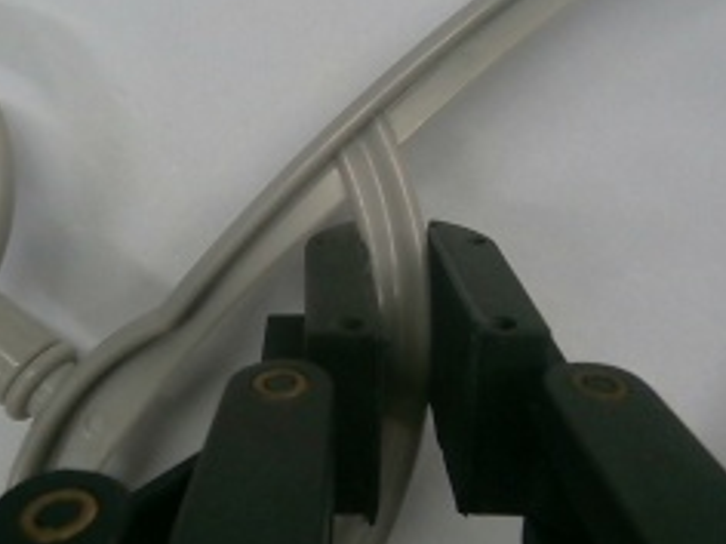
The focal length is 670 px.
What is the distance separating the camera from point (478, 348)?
76 mm

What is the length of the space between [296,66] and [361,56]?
0.012 metres

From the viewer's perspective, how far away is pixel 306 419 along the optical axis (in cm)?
6.6

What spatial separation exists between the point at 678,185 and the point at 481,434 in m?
0.068

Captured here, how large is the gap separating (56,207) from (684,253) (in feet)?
0.370

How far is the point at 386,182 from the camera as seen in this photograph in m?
0.094

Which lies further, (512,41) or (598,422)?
(512,41)

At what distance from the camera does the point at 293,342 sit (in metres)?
0.086

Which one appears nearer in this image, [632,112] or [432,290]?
[432,290]

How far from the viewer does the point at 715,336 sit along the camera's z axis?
11.7 cm

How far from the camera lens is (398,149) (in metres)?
0.095

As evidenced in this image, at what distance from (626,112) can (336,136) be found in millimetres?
57

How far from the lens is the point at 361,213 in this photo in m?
0.095

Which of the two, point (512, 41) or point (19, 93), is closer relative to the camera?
point (512, 41)

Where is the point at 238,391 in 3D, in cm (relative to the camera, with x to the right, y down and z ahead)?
(-1.3, 1.2, 7.0)

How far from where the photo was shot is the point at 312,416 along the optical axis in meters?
0.067

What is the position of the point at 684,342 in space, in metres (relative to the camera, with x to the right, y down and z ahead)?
(0.055, 0.012, 0.118)
